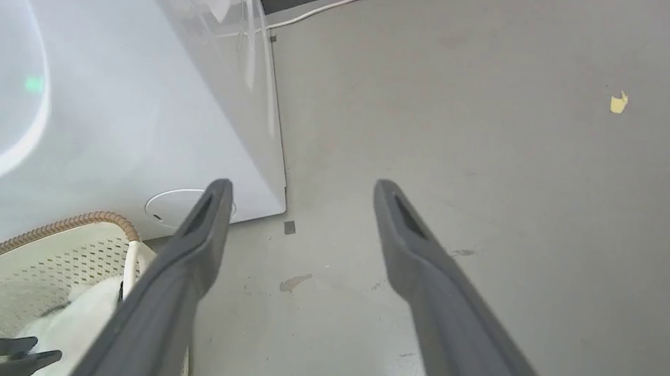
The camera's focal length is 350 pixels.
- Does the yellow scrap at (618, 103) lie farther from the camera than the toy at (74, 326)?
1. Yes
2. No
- 1.
